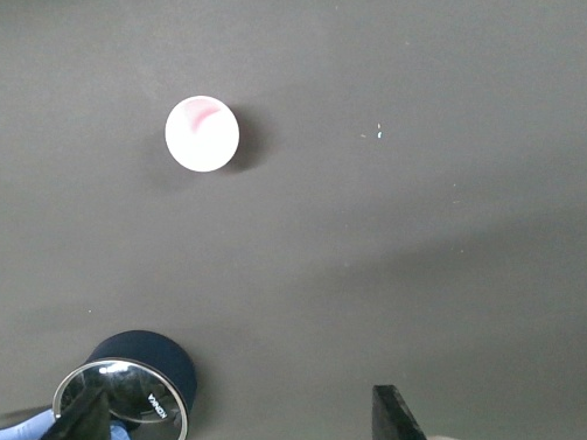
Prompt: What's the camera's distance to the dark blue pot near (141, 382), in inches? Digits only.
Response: 20.9

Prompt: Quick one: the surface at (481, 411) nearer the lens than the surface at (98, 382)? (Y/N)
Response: N.

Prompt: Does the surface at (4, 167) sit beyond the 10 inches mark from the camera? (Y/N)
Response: Y.

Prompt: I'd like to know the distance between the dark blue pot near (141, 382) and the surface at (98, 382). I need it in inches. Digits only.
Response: 2.3

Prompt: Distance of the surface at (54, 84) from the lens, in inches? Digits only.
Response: 20.8

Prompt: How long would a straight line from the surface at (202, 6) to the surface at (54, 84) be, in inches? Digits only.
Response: 7.8

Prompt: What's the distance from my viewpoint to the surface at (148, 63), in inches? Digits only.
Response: 20.7

